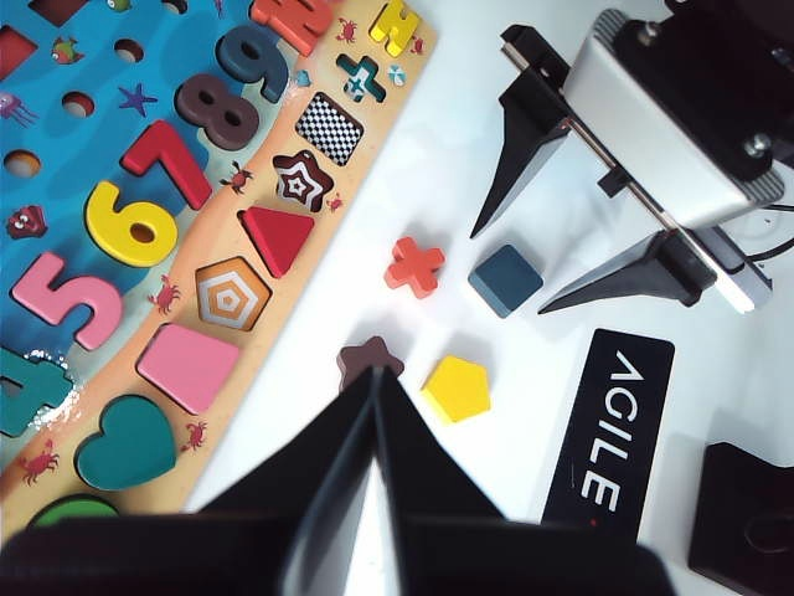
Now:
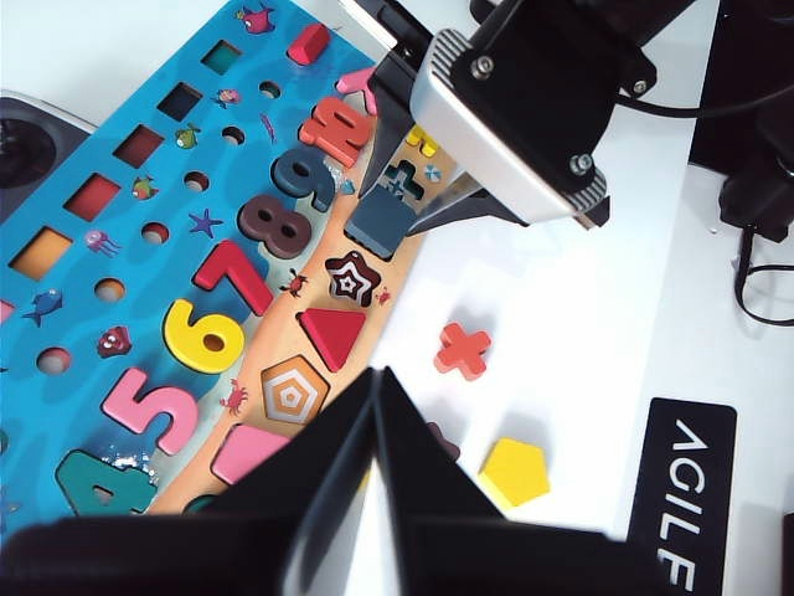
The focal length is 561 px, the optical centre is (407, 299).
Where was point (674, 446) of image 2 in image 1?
[612, 376]
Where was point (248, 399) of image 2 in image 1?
[180, 298]
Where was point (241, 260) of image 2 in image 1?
[177, 145]
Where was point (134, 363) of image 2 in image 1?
[50, 247]
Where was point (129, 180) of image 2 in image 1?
[48, 40]
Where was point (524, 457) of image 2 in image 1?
[467, 376]
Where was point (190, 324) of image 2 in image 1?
[116, 211]
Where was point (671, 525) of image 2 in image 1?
[601, 450]
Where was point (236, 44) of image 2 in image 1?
out of view
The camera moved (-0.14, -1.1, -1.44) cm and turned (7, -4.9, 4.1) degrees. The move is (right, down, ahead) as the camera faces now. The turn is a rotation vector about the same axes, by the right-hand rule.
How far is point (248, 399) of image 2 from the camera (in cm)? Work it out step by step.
In image 1: (180, 298)
Lens distortion: small
Corrected for the turn = (180, 298) rotated by (-7, 4.9, -4.1) degrees = (235, 380)
Shift in y = 380 - 399 = -19 px
Pixels from centre = 380 - 299 = 81 px
Depth = (focal length * move down - pixels from centre * move ahead) / shift = (561 * (-1.1) - 81 * (-1.44)) / (-19) = (-617.1 - (-116.64)) / (-19) = -500.46 / (-19) = 26.3 cm
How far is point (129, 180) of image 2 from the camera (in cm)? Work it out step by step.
In image 1: (48, 40)
Lens distortion: small
Corrected for the turn = (48, 40) rotated by (-7, 4.9, -4.1) degrees = (112, 151)
Shift in y = 151 - 180 = -29 px
Pixels from centre = 151 - 299 = -148 px
Depth = (focal length * move down - pixels from centre * move ahead) / shift = (561 * (-1.1) - (-148) * (-1.44)) / (-29) = (-617.1 - 213.12) / (-29) = -830.22 / (-29) = 28.6 cm
